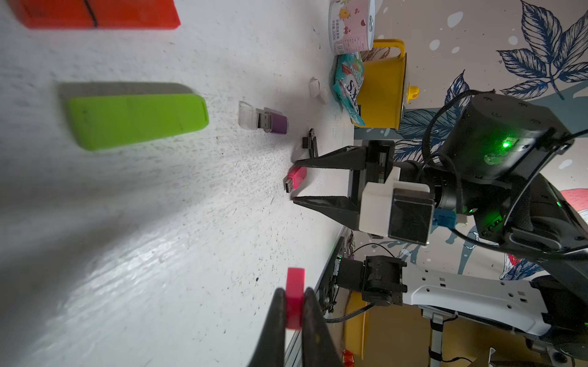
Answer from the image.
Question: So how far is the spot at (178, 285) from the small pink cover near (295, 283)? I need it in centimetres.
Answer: 7.3 cm.

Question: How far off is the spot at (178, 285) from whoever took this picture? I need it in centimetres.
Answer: 11.9 cm.

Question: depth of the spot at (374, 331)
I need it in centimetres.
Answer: 83.9 cm.

